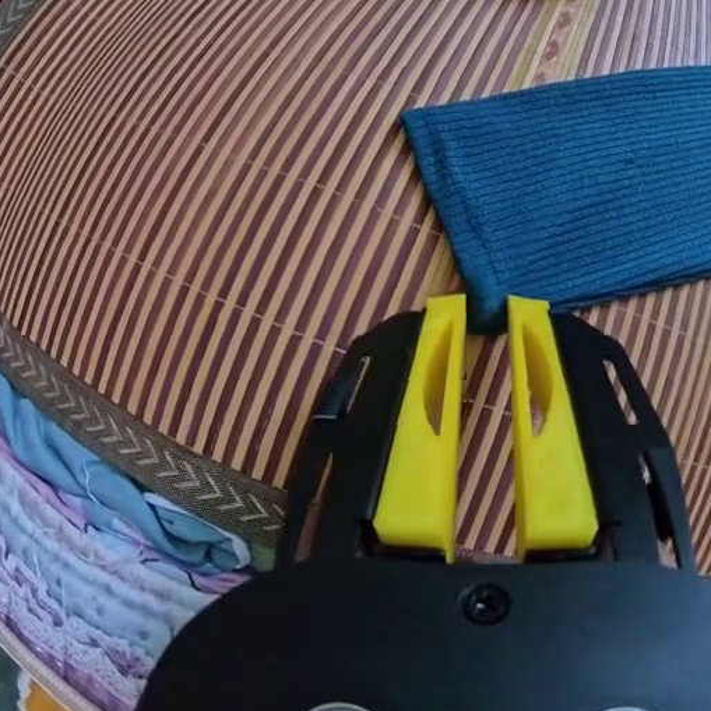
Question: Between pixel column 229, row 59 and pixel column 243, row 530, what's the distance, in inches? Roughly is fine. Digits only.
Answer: 10

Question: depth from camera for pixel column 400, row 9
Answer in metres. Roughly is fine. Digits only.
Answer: 0.18

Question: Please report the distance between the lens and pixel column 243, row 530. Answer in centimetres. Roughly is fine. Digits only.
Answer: 19

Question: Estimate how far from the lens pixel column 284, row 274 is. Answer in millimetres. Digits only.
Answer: 186

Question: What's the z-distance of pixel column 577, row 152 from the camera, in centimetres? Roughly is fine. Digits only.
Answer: 17

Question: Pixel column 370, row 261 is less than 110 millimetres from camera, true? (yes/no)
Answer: No

